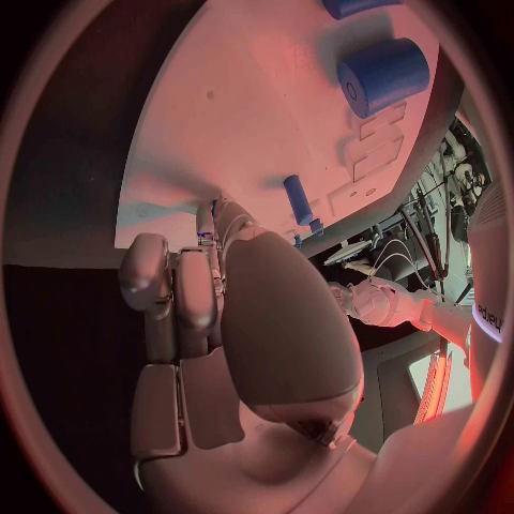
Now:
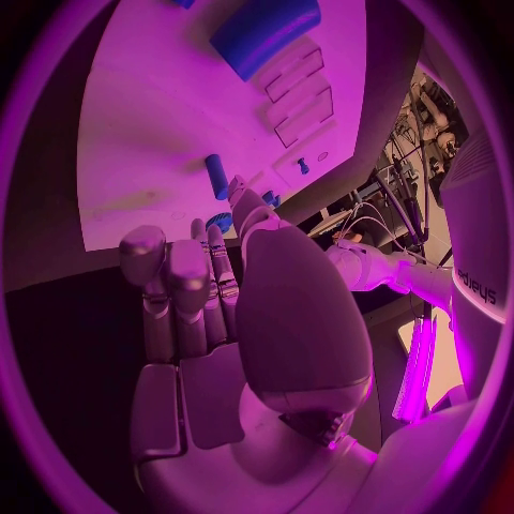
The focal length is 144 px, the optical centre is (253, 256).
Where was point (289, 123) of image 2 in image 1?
[365, 161]
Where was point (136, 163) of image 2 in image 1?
[210, 159]
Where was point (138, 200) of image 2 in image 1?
[195, 204]
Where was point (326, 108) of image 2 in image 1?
[393, 153]
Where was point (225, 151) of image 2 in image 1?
[300, 173]
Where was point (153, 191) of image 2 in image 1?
[215, 197]
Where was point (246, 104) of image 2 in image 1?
[335, 133]
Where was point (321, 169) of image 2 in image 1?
[363, 202]
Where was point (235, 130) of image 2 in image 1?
[316, 155]
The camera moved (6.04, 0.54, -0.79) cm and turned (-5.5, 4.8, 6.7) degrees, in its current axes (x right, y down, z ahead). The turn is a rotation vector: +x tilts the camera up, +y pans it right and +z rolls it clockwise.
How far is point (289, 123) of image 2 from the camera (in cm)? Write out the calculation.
In image 1: (365, 161)
Lens distortion: too large to triangulate
Depth ≈ 12.2 cm
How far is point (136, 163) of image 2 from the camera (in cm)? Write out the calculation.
In image 1: (210, 159)
Lens distortion: too large to triangulate
Depth ≈ 9.7 cm
